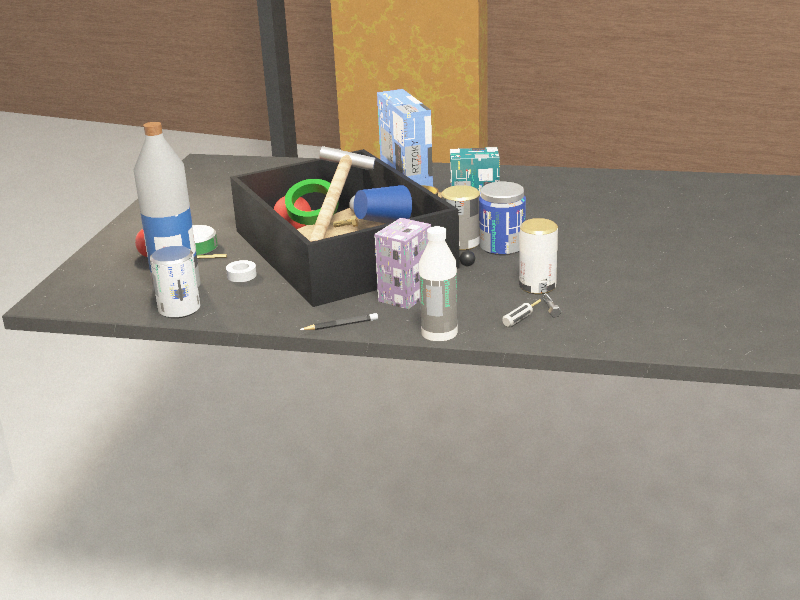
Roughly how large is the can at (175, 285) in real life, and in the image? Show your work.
Real span ≈ 12.5 cm
Endpoints: (169, 246), (180, 317)
Apparent span = √((180 − 169)² + (317 − 246)²) = 72 px
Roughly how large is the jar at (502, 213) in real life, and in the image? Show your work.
Real span ≈ 13.7 cm
Endpoints: (502, 182), (502, 254)
Apparent span = 254 − 182 = 72 px
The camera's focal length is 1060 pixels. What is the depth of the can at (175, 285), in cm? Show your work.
Distance from the camera = focal length × real span ÷ apparent span = 1060 × 12.5 ÷ 72 = 184.0 cm
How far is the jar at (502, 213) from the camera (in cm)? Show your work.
Distance from the camera = focal length × real span ÷ apparent span = 1060 × 13.7 ÷ 72 = 201.7 cm
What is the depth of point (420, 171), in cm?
218.5
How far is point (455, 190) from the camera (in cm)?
205.4
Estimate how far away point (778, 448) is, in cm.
294.5
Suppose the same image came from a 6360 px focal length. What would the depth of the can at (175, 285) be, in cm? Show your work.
Distance from the camera = focal length × real span ÷ apparent span = 6360 × 12.5 ÷ 72 = 1104.2 cm
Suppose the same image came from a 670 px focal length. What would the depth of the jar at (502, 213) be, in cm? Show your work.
Distance from the camera = focal length × real span ÷ apparent span = 670 × 13.7 ÷ 72 = 127.5 cm
